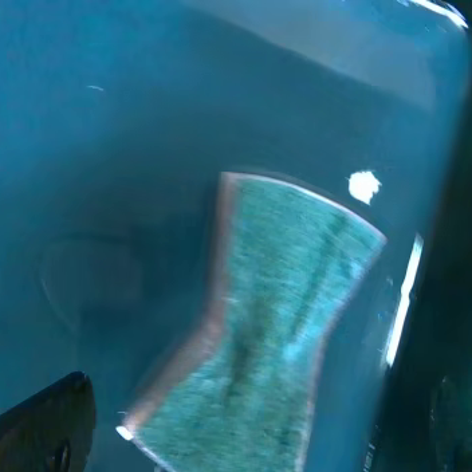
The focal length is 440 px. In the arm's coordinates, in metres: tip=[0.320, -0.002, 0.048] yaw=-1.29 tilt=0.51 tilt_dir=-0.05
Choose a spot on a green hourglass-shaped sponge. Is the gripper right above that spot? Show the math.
Green hourglass-shaped sponge: at (264, 322)
Spot straight below the gripper: (239, 355)
Error right in the picture ≈ 0.008 m
Error up in the picture ≈ 0.010 m
Picture right, in the arm's axes = (cos(yaw), sin(yaw)) = (cos(-1.29), sin(-1.29)) = (0.277, -0.961)
Picture up, in the arm's axes = (-sin(yaw), cos(yaw)) = (0.961, 0.277)
Move = error right × picture right + error up × picture up = 0.008 × (0.277, -0.961) + 0.010 × (0.961, 0.277) = (0.012, -0.005) m
New position = tip + move = (0.320, -0.002) + (0.012, -0.005) = (0.332, -0.007) m
Length of the move = √(0.012² + (-0.005)²) = 0.013 m
Lined up (within 0.02 m)? 0.013 < 0.02, so yes
